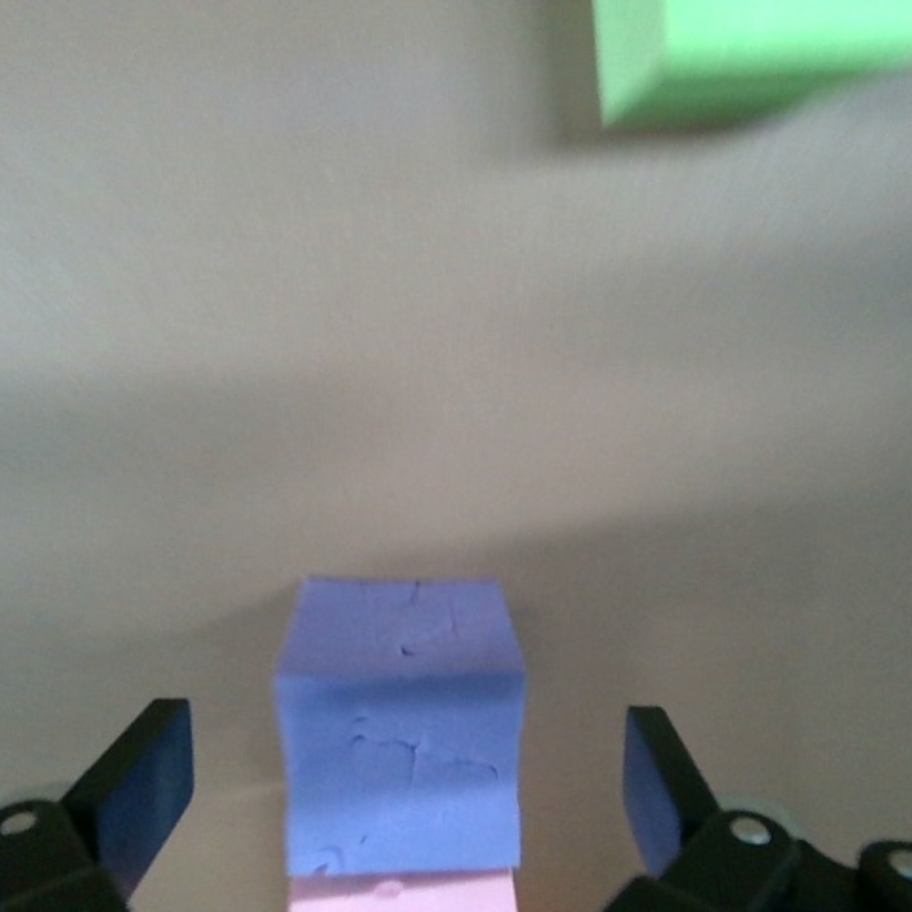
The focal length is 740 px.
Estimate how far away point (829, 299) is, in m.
0.215
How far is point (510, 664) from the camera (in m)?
0.180
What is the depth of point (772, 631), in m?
0.241
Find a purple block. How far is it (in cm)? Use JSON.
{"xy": [399, 722], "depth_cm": 17.5}
